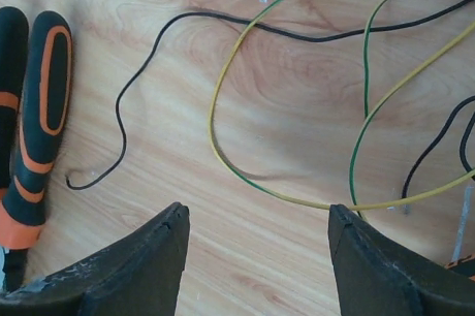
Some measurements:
<question>Left or right: which way must the jaws travel to line up with the pliers at 7,196?</question>
<answer>left</answer>
<question>Going 4.4 inches along the direction the fingers point: short of the pliers at 7,196 still?</question>
<answer>no</answer>
